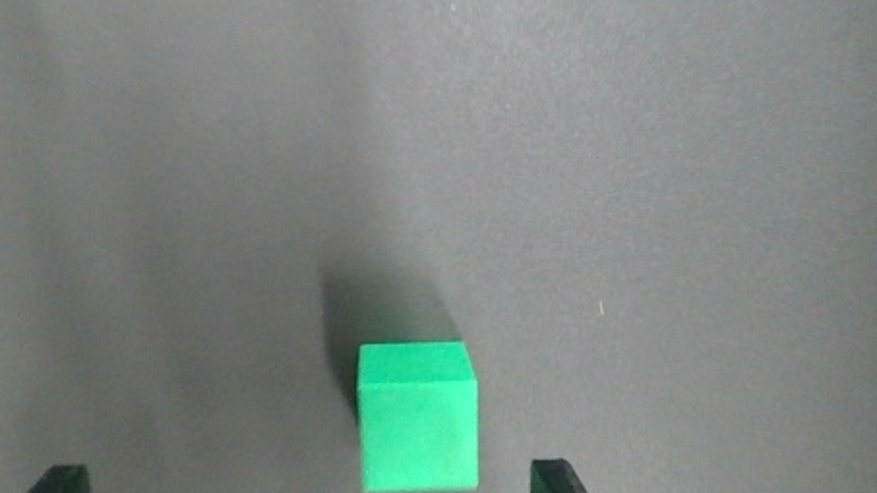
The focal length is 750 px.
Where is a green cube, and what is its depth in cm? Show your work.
Location: (417, 385)
Opposite edges: (418, 343), (418, 490)
Size in the image = 490 - 343 = 147 px
Real size ≈ 4.6 cm
Distance from the camera = focal length * real size / size in the image = 750 * 4.6 / 147 = 23.5 cm
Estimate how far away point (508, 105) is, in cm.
23.8
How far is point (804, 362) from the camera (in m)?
0.254
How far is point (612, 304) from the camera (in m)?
0.250
